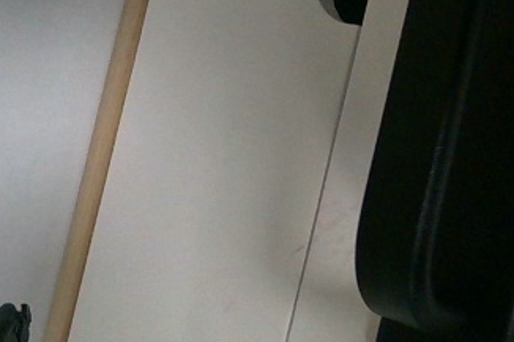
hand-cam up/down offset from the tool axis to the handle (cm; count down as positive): -3.1
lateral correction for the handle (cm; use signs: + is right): +4.0
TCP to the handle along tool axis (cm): 2.6
